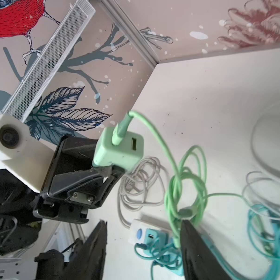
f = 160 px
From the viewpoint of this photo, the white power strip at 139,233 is 0.372 meters away.
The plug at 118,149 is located 0.061 meters from the end effector's fingertips.
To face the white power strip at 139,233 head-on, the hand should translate 0.008 meters to the left and 0.269 meters down.
